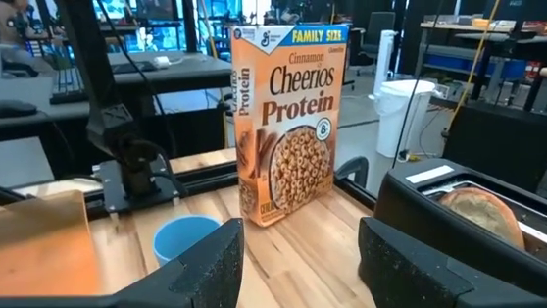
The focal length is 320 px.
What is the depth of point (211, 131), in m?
1.544
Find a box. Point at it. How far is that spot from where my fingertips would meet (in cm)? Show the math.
Where the fingertips would meet: pixel (306, 229), depth ~ 10.9 cm
Box: pixel (287, 56), depth ~ 44.1 cm
Ahead = object depth - fingertip depth = 44.1 - 10.9 = 33.2 cm
Right of the fingertips ~ 0.6 cm
Down from the fingertips ~ -18.2 cm
Total distance = sqrt(ahead**2 + right**2 + down**2) = sqrt(33.2**2 + 0.6**2 + (-18.2)**2) = 37.9 cm
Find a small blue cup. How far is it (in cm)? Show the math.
Pixel: (184, 231)
Edge pixels: (153, 252), (206, 215)
Apparent size = sqrt((206 - 153)**2 + (252 - 215)**2) = 65 px
True size ~ 7.0 cm
Depth = focal length * true size / apparent size = 320 * 7.0 / 65 = 34.5 cm
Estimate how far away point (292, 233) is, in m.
0.511
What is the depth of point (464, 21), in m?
3.682
